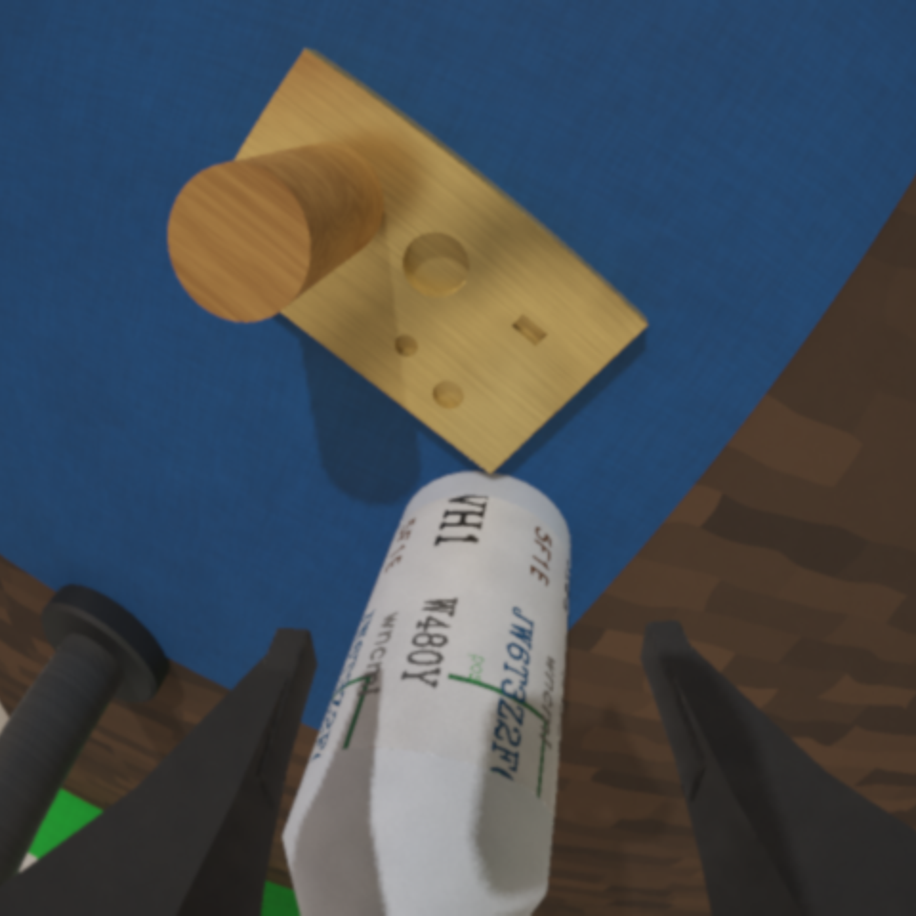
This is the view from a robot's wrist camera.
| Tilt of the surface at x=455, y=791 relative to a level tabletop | 90 deg |
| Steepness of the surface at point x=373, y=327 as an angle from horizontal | 0 deg |
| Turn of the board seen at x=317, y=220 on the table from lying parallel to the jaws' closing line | 40 deg |
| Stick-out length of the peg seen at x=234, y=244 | 6 centimetres |
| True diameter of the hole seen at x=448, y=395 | 1 centimetre |
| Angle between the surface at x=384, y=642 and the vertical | 0 deg |
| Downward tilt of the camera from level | 56 deg |
